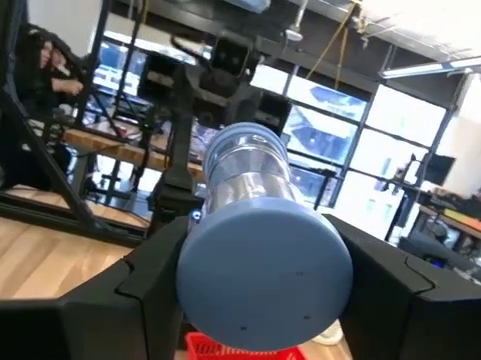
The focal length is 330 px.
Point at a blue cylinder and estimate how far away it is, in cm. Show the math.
Pixel: (264, 275)
Opposite edges: (198, 223), (351, 262)
Span in the image = √((351 − 198)² + (262 − 223)²) = 158 px
Physical span ≈ 3.8 cm
Depth = focal length × physical span ÷ span in the image = 330 × 3.8 ÷ 158 = 7.9 cm
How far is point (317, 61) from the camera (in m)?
4.199
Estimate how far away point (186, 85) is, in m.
0.378
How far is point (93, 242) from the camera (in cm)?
63.1
